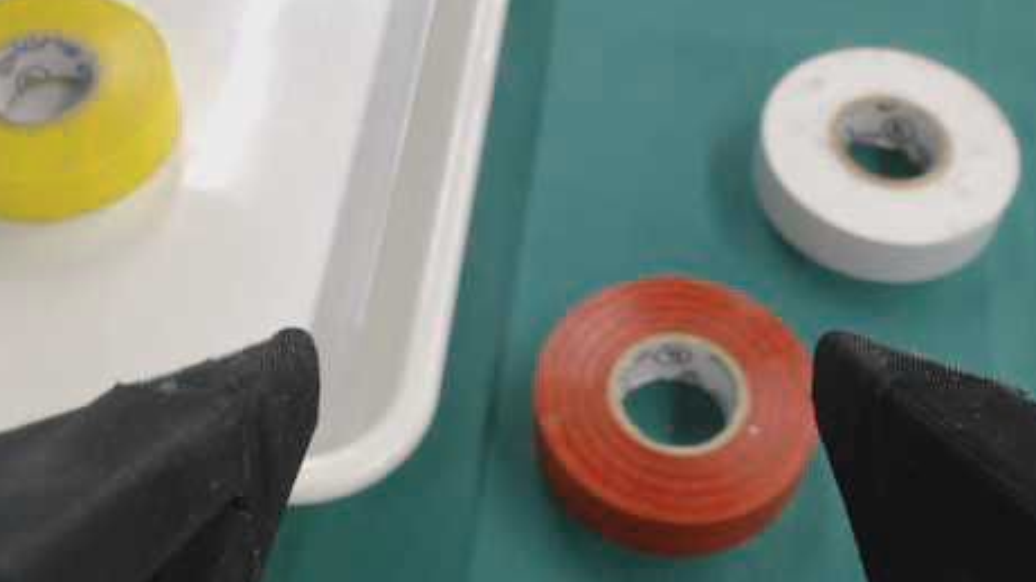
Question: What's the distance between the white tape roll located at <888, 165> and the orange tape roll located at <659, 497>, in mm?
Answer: approx 149 mm

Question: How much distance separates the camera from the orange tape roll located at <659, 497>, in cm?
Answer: Depth: 34.7 cm.

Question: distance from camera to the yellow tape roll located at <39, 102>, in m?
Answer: About 0.423 m.

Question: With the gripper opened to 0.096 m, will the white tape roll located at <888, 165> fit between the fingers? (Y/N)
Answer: Y

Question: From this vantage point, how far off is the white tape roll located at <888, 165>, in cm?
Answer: Looks like 43.7 cm.

